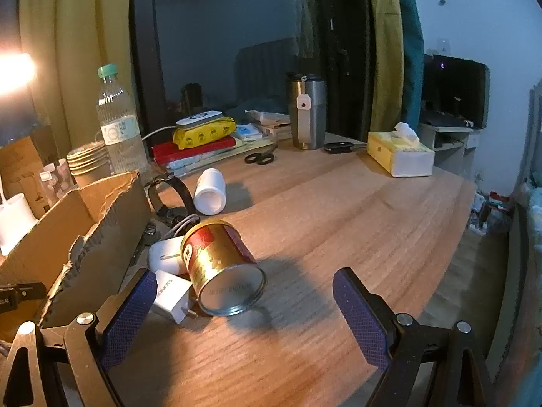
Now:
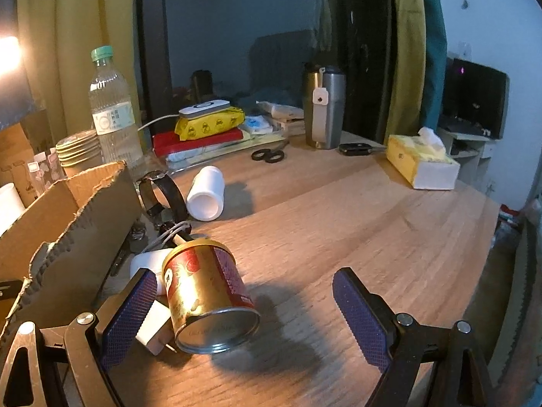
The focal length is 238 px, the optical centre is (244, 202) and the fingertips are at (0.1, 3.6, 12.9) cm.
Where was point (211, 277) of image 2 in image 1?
[224, 245]
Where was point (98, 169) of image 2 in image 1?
[111, 178]
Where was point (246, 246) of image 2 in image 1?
[248, 231]
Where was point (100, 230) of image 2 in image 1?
[122, 229]
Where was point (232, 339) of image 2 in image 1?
[245, 300]
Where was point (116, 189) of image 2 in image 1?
[132, 194]
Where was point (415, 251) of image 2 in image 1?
[395, 226]
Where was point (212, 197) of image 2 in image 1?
[216, 193]
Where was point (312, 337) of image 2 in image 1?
[310, 296]
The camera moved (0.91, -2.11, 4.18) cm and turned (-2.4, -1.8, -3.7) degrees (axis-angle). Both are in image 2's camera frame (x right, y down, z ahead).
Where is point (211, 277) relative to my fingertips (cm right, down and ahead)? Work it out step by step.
Same point in image 1: (224, 245)
Lens distortion: too large to triangulate
Estimated depth ≈ 13.6 cm
Right of the camera ≈ -2.0 cm
Down from the camera ≈ 4.5 cm
Offset = (right, down, depth) − fingertips = (-2.0, 4.5, 13.6) − (0.1, 3.6, 12.9) = (-2.1, 0.9, 0.7) cm
Between the fingers? maybe
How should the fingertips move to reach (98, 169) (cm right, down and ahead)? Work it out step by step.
Same point in image 1: (111, 178)
Lens distortion: too large to triangulate
Estimated depth ≈ 25.5 cm
Right of the camera ≈ -18.2 cm
Down from the camera ≈ -4.2 cm
Offset = (right, down, depth) − fingertips = (-18.2, -4.2, 25.5) − (0.1, 3.6, 12.9) = (-18.3, -7.8, 12.6) cm
Between the fingers? no
